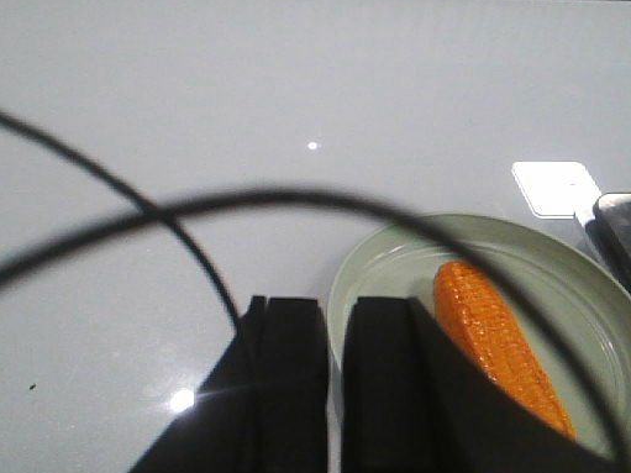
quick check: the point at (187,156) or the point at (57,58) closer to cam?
Of the point at (187,156) and the point at (57,58), the camera is closer to the point at (187,156).
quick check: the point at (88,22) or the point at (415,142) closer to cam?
Of the point at (88,22) and the point at (415,142), the camera is closer to the point at (415,142).
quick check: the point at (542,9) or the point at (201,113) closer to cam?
Of the point at (542,9) and the point at (201,113), the camera is closer to the point at (201,113).
